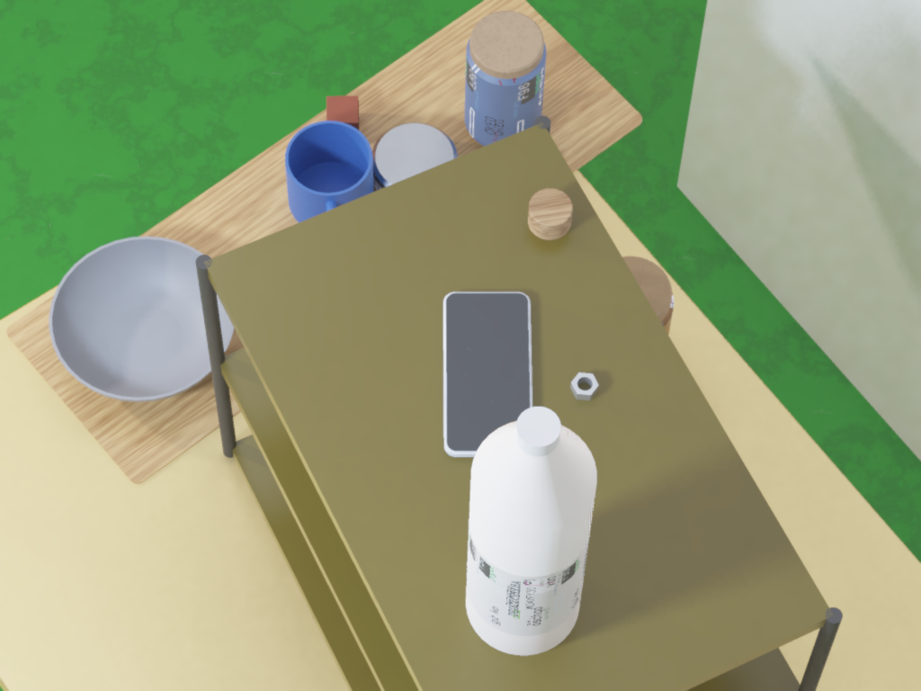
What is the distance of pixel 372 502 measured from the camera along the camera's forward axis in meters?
2.161

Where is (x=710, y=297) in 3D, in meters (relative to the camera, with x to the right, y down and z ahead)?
(0.311, -0.060, 3.409)

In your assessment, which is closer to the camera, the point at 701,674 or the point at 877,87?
the point at 701,674

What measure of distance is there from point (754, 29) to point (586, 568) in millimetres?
1085

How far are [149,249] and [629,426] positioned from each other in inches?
25.18

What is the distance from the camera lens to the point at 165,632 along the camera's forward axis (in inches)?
98.31

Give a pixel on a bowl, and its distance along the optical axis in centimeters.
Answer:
(134, 320), 263.8 centimeters

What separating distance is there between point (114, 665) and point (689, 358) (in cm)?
61.9

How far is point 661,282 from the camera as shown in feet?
8.261

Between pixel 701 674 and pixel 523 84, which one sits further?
pixel 523 84

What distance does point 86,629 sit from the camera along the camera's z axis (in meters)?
2.497

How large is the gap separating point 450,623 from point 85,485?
0.570 m

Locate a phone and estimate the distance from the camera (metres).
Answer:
[484, 365], 2.210 metres

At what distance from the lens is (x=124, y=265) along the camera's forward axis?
2.644 m

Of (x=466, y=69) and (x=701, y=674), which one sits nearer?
(x=701, y=674)

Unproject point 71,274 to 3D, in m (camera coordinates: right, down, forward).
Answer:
(-0.370, -0.067, 2.613)

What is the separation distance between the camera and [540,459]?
1859mm

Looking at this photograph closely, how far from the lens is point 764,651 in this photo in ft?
6.954

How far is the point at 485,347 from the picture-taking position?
7.274ft
